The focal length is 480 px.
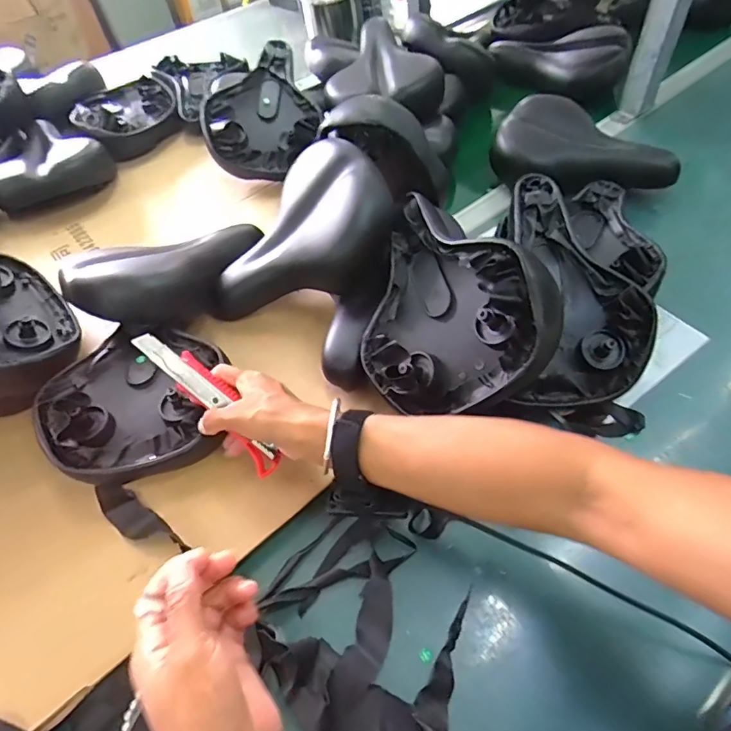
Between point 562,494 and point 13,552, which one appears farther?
point 13,552

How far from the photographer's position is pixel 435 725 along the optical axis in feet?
1.161

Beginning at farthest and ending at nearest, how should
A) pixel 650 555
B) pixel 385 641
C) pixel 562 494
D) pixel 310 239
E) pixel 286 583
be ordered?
pixel 310 239
pixel 286 583
pixel 385 641
pixel 562 494
pixel 650 555

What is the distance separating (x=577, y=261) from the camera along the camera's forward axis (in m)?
0.489

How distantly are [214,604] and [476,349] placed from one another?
0.288m

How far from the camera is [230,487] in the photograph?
46.7 cm

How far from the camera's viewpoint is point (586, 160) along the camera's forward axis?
2.367ft

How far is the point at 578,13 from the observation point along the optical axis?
105.0 cm

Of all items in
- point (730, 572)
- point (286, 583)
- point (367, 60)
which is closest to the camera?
point (730, 572)

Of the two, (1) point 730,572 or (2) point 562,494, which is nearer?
(1) point 730,572

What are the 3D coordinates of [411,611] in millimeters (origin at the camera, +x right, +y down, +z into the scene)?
(39, 208, 405)

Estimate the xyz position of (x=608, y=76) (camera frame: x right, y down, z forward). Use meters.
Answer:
(0.429, -0.511, 0.842)

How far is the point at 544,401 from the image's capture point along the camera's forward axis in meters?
0.483

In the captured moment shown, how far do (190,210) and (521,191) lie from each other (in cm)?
51.4

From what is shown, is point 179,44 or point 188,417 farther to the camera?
point 179,44

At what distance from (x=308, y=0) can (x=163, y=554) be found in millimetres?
1120

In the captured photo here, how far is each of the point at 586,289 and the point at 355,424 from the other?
0.292 metres

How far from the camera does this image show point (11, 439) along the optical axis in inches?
20.14

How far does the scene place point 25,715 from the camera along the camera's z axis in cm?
36.2

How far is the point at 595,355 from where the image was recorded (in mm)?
475

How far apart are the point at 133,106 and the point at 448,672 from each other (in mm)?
1021

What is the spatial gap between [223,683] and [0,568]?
1.054 feet

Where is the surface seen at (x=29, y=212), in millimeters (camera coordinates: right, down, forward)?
(-552, -251, 784)
